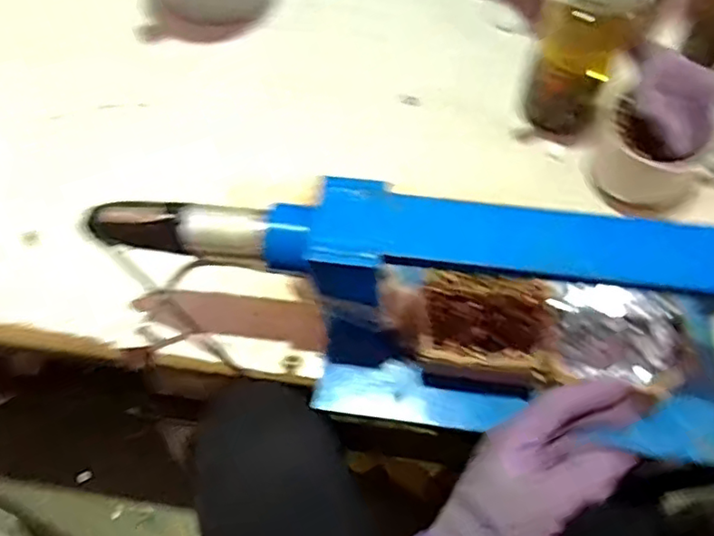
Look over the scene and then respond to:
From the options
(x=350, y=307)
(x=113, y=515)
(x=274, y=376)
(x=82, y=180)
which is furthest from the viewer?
(x=113, y=515)

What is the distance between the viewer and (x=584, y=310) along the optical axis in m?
0.54

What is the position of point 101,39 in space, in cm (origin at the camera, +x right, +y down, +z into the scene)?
(-30.2, -27.1, 73.8)

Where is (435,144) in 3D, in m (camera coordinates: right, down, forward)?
(0.087, -0.138, 0.689)

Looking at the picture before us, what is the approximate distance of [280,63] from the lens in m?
0.73

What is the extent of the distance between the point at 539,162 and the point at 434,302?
0.763ft

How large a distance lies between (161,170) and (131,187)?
0.04 m

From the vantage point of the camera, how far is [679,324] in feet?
1.73

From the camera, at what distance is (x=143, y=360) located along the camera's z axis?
57.4cm

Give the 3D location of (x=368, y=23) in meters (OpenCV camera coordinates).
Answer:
(0.014, -0.294, 0.742)

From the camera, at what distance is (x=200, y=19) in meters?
0.73

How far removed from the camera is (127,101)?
0.71 m

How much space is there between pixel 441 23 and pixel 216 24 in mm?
268

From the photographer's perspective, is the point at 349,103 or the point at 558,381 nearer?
the point at 558,381

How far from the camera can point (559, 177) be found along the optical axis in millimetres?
655

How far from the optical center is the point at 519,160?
2.217ft

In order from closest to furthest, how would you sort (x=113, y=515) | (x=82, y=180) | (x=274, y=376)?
(x=274, y=376)
(x=82, y=180)
(x=113, y=515)

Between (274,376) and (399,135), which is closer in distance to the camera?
(274,376)

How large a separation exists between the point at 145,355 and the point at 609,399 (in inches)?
15.67

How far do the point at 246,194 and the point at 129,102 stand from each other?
0.577 feet

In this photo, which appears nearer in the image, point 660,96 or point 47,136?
point 660,96

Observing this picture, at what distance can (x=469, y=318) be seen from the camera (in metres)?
0.52

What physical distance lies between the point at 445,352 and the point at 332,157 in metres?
0.28
